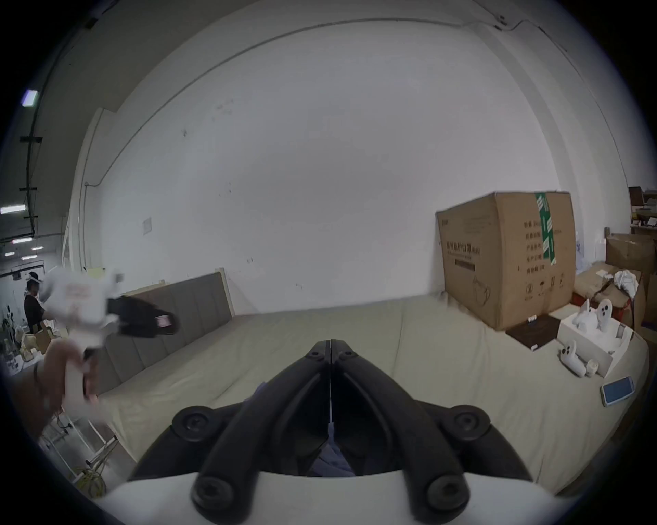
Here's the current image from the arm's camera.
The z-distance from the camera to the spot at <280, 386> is 6.7 cm.
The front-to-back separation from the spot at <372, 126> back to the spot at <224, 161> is 20.8 cm.
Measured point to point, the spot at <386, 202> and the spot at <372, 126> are 53.2 cm apart.
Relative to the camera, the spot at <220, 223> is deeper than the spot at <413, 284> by 18.4 cm.
